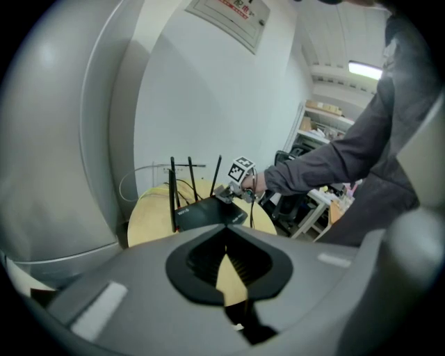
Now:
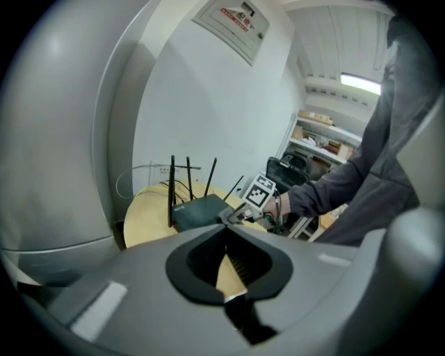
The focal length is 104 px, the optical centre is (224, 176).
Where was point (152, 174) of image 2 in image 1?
[156, 175]
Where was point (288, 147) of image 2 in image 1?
[296, 140]
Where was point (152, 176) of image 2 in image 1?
[156, 177]
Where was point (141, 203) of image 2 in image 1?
[145, 206]
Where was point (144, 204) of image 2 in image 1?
[147, 208]
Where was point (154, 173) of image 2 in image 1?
[158, 174]
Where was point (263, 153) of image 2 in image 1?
[271, 147]
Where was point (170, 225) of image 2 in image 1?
[174, 230]
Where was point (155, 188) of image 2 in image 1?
[159, 189]
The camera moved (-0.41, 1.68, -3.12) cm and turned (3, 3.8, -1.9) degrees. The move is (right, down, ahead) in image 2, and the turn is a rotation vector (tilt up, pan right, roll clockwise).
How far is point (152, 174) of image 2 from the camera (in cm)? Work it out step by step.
In image 1: (156, 175)
Lens distortion: too large to triangulate
Depth by eye ≈ 50.2 cm
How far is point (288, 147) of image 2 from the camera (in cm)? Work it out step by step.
In image 1: (296, 140)
Lens distortion: too large to triangulate
Depth by eye ≈ 160.3 cm
